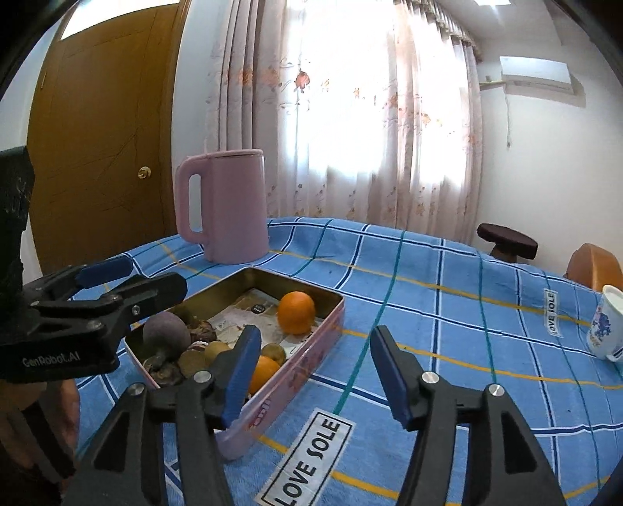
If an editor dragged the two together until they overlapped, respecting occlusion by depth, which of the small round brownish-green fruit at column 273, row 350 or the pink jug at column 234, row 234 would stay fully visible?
The small round brownish-green fruit.

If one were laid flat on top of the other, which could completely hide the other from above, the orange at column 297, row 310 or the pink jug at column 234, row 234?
The pink jug.

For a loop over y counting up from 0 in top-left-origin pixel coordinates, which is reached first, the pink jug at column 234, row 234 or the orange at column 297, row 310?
The pink jug.

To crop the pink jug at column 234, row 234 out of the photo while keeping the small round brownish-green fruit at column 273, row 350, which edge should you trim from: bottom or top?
Top.

